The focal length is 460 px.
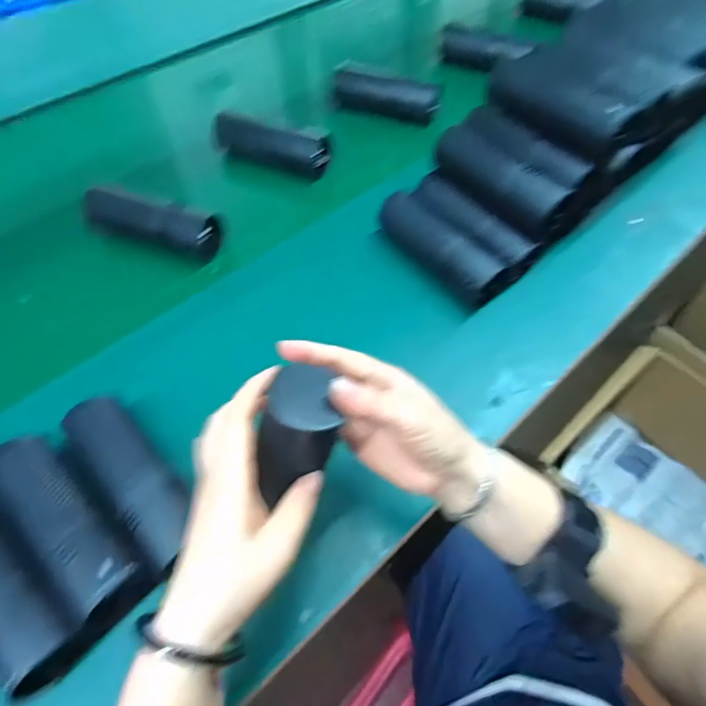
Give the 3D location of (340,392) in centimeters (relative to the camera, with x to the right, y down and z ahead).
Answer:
(-0.8, 2.4, 27.4)

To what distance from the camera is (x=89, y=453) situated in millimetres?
387

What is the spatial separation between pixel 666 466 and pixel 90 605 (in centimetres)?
114.3

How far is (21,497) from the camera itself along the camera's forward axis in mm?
361

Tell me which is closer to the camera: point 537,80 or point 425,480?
point 425,480

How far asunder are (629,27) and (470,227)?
1.257ft

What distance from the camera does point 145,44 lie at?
1.108 m

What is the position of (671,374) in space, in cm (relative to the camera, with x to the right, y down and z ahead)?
(64.3, 4.3, 91.9)

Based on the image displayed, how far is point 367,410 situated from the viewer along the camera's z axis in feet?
0.911

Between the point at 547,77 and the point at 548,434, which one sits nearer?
the point at 547,77

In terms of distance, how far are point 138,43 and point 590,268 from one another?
1.167 metres

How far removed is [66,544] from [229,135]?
55.1cm

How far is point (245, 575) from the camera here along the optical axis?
9.75 inches

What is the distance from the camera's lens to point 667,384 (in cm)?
93.6

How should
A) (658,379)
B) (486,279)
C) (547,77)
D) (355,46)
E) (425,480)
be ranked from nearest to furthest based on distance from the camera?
(425,480) → (486,279) → (547,77) → (658,379) → (355,46)

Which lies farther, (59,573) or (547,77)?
(547,77)

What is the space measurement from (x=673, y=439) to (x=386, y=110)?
0.923 metres

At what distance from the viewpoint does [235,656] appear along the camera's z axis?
25.3cm

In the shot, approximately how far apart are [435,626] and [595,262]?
0.477m

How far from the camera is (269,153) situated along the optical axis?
0.655 m

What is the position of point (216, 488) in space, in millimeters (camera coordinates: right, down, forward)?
(-78, 77, 262)

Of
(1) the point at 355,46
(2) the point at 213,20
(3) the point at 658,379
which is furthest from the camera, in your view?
(1) the point at 355,46

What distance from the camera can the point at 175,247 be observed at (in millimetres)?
544
